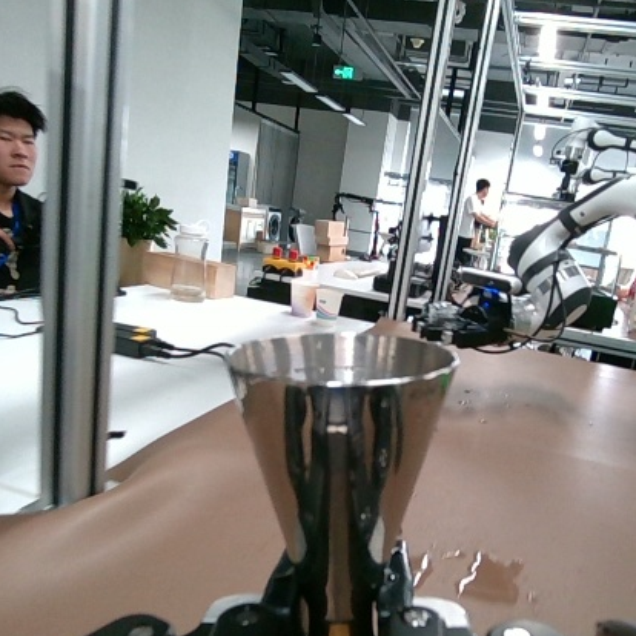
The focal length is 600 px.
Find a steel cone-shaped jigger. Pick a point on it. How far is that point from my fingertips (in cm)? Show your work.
Where the fingertips would meet: at (345, 594), depth ≈ 16.4 cm
Steel cone-shaped jigger: at (338, 407), depth ≈ 9.8 cm
Ahead = object depth − fingertip depth = 9.8 − 16.4 = -6.6 cm
Right of the fingertips ≈ 0.3 cm
Down from the fingertips ≈ -5.6 cm
Distance = √(ahead² + right² + down²) = √((-6.6)² + 0.3² + (-5.6)²) = 8.7 cm
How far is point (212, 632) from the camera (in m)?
0.11
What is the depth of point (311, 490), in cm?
10.6
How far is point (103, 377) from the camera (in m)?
0.49
